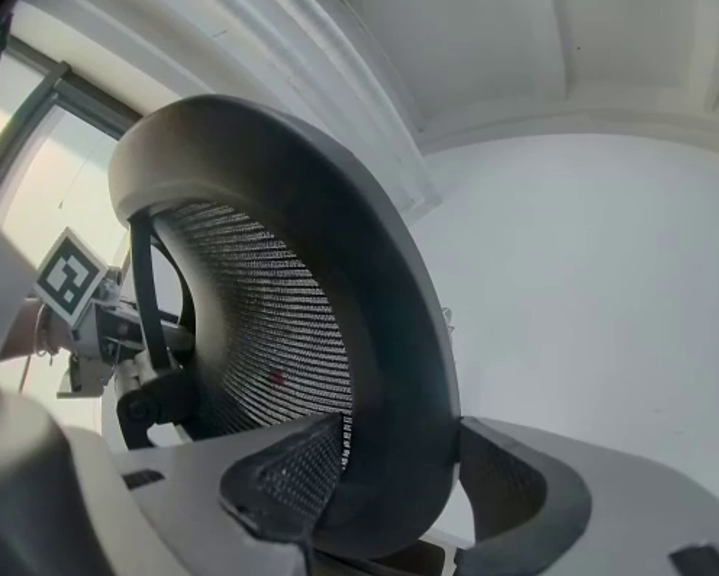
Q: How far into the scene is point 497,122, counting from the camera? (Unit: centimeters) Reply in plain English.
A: 127.7 centimeters from the camera.
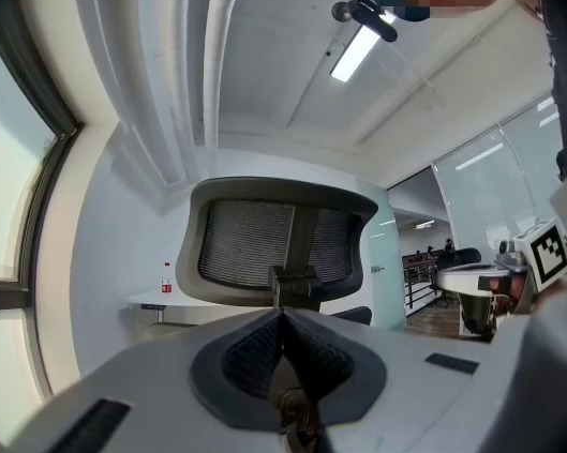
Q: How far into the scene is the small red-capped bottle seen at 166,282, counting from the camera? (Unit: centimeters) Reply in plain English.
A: 83.6 centimeters from the camera.
